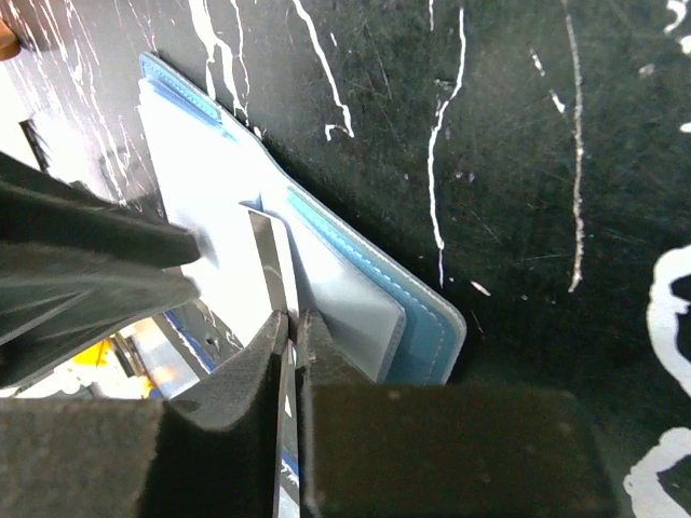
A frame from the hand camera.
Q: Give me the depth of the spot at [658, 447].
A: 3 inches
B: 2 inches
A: A
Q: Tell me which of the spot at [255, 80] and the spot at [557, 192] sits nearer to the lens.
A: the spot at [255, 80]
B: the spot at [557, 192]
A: B
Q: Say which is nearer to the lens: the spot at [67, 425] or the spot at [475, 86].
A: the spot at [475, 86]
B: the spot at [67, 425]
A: B
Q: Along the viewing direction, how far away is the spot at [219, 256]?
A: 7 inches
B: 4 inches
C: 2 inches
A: A
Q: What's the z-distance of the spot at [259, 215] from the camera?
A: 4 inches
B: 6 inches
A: B
